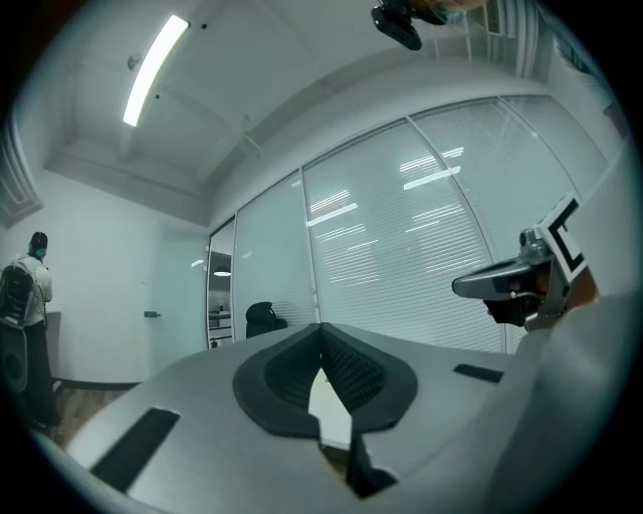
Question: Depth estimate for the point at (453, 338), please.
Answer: approximately 59.3 centimeters

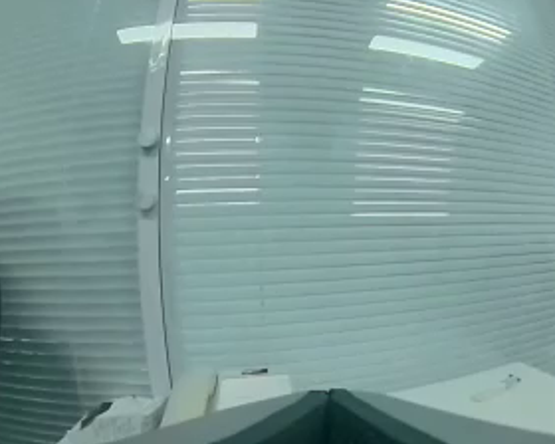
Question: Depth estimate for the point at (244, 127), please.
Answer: approximately 49.8 centimeters

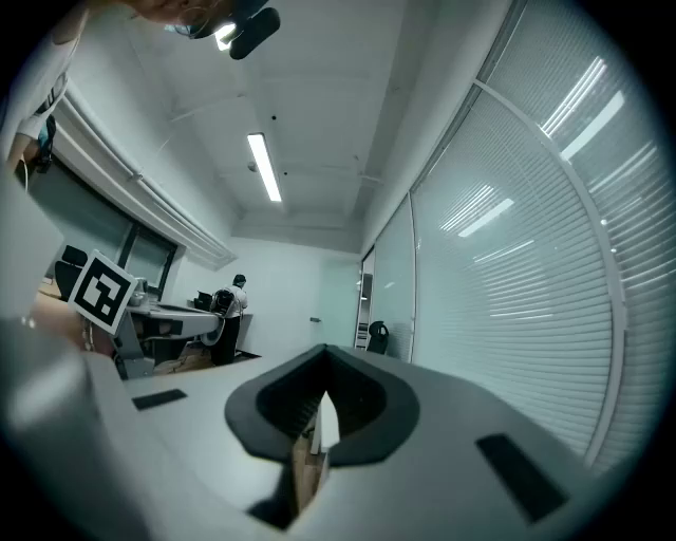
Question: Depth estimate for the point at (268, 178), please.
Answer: approximately 218.3 centimeters

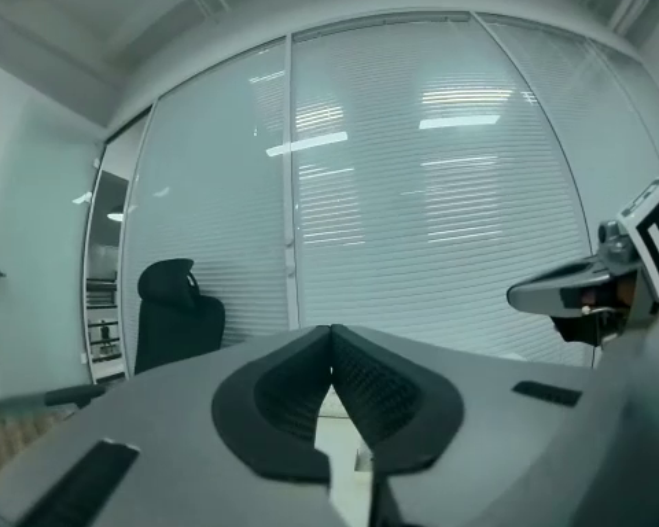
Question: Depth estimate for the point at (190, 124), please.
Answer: approximately 87.1 centimeters

